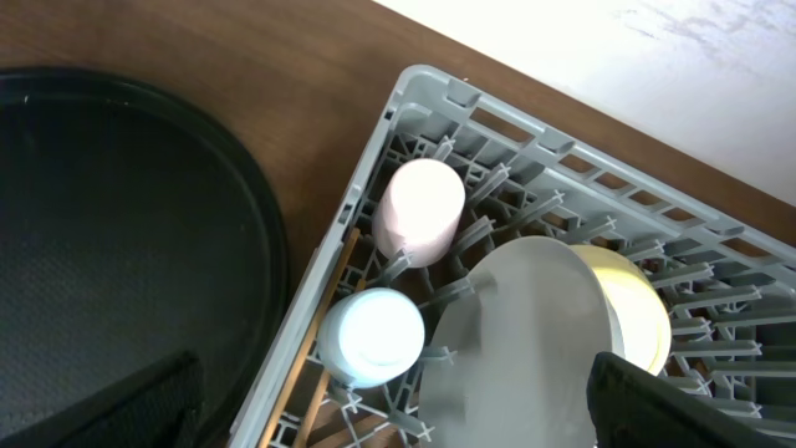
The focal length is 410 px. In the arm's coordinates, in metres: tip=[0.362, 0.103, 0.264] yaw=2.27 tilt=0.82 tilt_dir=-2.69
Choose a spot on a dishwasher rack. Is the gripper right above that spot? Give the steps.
Dishwasher rack: at (499, 125)
Spot straight below the gripper: (316, 372)
Error right in the picture ~ 0.158 m
Error up in the picture ~ 0.230 m
Picture right, in the arm's axes = (cos(yaw), sin(yaw)) = (cos(2.27), sin(2.27)) = (-0.644, 0.765)
Picture up, in the arm's axes = (-sin(yaw), cos(yaw)) = (-0.765, -0.644)
Move = error right * picture right + error up * picture up = 0.158 * (-0.644, 0.765) + 0.230 * (-0.765, -0.644) = (-0.278, -0.027) m
Goal = tip + move = (0.362, 0.103) + (-0.278, -0.027) = (0.084, 0.076) m
Distance to move = sqrt((-0.278)**2 + (-0.027)**2) = 0.279 m
Lined up (within 0.02 m)? 0.279 >= 0.02, so no
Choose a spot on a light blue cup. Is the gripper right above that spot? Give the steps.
Light blue cup: at (371, 336)
Spot straight below the gripper: (316, 372)
Error right in the picture ~ 0.026 m
Error up in the picture ~ 0.021 m
Picture right, in the arm's axes = (cos(yaw), sin(yaw)) = (cos(2.27), sin(2.27)) = (-0.644, 0.765)
Picture up, in the arm's axes = (-sin(yaw), cos(yaw)) = (-0.765, -0.644)
Move = error right * picture right + error up * picture up = 0.026 * (-0.644, 0.765) + 0.021 * (-0.765, -0.644) = (-0.033, 0.006) m
Goal = tip + move = (0.362, 0.103) + (-0.033, 0.006) = (0.329, 0.109) m
Distance to move = sqrt((-0.033)**2 + 0.006**2) = 0.034 m
Lined up (within 0.02 m)? 0.034 >= 0.02, so no
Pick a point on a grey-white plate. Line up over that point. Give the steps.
Grey-white plate: at (522, 336)
Spot straight below the gripper: (316, 372)
Error right in the picture ~ 0.131 m
Error up in the picture ~ 0.023 m
Picture right, in the arm's axes = (cos(yaw), sin(yaw)) = (cos(2.27), sin(2.27)) = (-0.644, 0.765)
Picture up, in the arm's axes = (-sin(yaw), cos(yaw)) = (-0.765, -0.644)
Move = error right * picture right + error up * picture up = 0.131 * (-0.644, 0.765) + 0.023 * (-0.765, -0.644) = (-0.102, 0.085) m
Goal = tip + move = (0.362, 0.103) + (-0.102, 0.085) = (0.260, 0.188) m
Distance to move = sqrt((-0.102)**2 + 0.085**2) = 0.133 m
Lined up before the move (within 0.02 m)? 0.133 >= 0.02, so no
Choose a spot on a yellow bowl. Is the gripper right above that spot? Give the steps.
Yellow bowl: at (641, 310)
Spot straight below the gripper: (316, 372)
Error right in the picture ~ 0.203 m
Error up in the picture ~ 0.040 m
Picture right, in the arm's axes = (cos(yaw), sin(yaw)) = (cos(2.27), sin(2.27)) = (-0.644, 0.765)
Picture up, in the arm's axes = (-sin(yaw), cos(yaw)) = (-0.765, -0.644)
Move = error right * picture right + error up * picture up = 0.203 * (-0.644, 0.765) + 0.040 * (-0.765, -0.644) = (-0.161, 0.130) m
Goal = tip + move = (0.362, 0.103) + (-0.161, 0.130) = (0.201, 0.233) m
Distance to move = sqrt((-0.161)**2 + 0.130**2) = 0.207 m
Lined up (within 0.02 m)? 0.207 >= 0.02, so no
